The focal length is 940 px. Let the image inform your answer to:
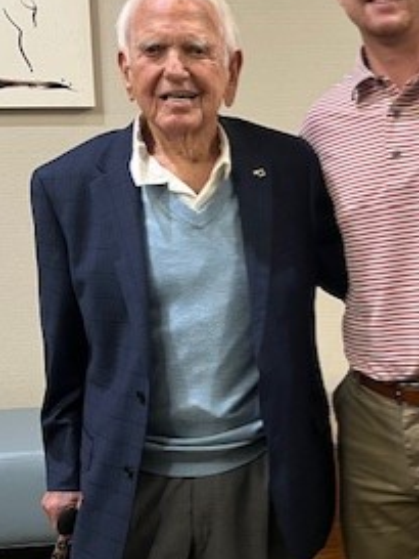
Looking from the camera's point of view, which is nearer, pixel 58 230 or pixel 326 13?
pixel 58 230

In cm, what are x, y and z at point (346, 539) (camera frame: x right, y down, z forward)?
(24, 46, 163)

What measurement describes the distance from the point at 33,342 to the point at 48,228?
174 cm

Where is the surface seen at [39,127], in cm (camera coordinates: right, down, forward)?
(-54, -48, 306)

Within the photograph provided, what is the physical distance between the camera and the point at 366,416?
1.55 m

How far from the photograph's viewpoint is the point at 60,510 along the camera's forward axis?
1593mm

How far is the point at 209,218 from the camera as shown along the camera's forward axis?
145cm

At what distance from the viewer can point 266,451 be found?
1.51 m

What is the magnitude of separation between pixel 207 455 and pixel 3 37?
1903 millimetres

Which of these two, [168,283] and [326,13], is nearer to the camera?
[168,283]

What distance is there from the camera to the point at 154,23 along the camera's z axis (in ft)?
4.62

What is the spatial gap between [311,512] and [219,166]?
577 millimetres

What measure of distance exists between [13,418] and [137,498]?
1607 mm

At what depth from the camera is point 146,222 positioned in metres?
1.45

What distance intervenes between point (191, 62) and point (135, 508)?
0.69 m

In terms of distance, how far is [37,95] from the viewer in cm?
301

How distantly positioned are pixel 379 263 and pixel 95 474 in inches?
21.8

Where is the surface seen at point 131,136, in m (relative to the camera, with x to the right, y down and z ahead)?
(-0.12, -0.23, 1.50)

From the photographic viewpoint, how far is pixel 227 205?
1464 millimetres

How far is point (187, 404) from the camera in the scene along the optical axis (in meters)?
1.47

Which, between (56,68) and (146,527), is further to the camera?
(56,68)
